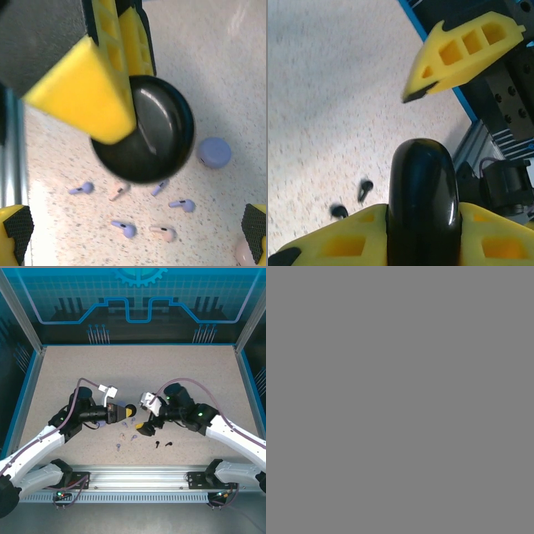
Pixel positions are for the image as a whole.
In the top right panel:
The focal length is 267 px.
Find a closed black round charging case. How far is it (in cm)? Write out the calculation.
Position in the image: (424, 198)
Edge pixels: (387, 212), (459, 212)
Apparent size = 459 - 387 = 72 px
Actual size ≈ 1.9 cm
Distance from the camera = focal length · actual size / apparent size = 267 · 1.9 / 72 = 7.0 cm
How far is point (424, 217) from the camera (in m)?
0.067
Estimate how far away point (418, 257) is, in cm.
6.7
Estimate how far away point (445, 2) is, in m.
0.687
